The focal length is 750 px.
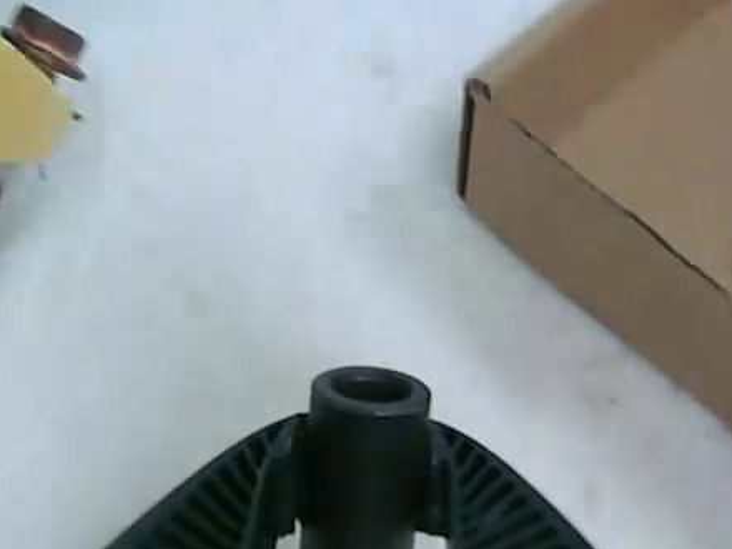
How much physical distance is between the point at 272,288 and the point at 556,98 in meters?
0.10

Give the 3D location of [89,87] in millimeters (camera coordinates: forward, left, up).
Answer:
(233, 83, 56)

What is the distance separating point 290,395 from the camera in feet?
0.61

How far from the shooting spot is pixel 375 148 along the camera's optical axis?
0.22 metres

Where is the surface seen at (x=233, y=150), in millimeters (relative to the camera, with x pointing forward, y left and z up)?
(220, 38, 36)

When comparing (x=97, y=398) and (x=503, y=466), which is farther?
(x=97, y=398)

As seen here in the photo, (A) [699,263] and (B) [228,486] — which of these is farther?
(A) [699,263]

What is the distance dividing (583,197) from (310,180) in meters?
0.08

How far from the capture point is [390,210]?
0.21 meters

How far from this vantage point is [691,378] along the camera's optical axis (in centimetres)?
18.5

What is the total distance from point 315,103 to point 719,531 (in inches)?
6.20

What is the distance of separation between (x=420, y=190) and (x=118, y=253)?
84 millimetres

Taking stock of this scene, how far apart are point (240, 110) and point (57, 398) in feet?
0.32

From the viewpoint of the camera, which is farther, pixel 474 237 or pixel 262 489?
pixel 474 237

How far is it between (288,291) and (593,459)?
0.09 m

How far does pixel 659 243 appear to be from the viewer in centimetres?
16.8

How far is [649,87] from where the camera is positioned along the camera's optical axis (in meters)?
0.23

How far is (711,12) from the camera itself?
0.25 meters

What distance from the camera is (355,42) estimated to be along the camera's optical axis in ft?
0.78

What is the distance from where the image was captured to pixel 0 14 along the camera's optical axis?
0.25m

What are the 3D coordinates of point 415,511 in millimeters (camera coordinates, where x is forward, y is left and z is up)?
(123, -8, -40)
